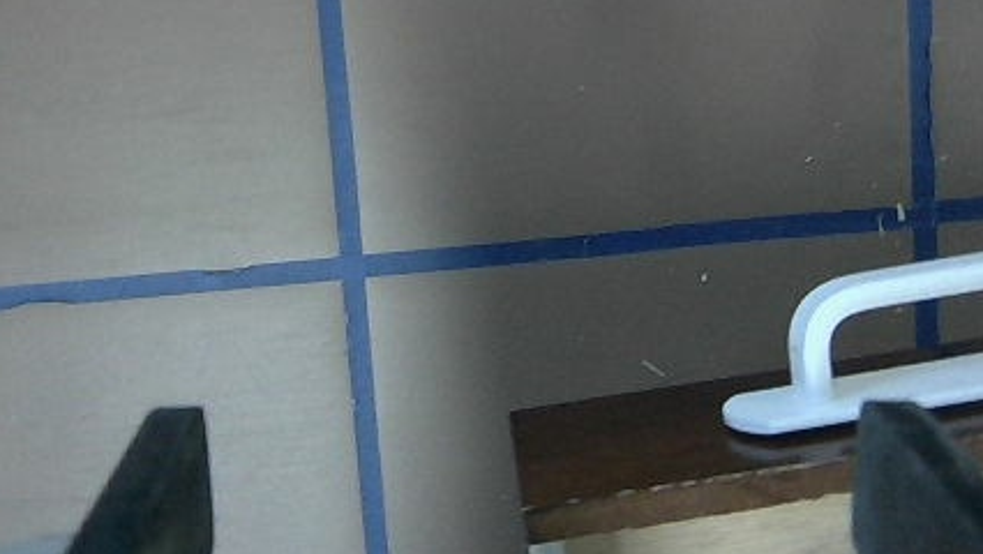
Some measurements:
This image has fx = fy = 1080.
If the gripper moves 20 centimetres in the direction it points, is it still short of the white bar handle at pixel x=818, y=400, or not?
no
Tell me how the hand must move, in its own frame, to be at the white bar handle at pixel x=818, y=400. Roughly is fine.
8 centimetres to the right, 5 centimetres down, 12 centimetres forward
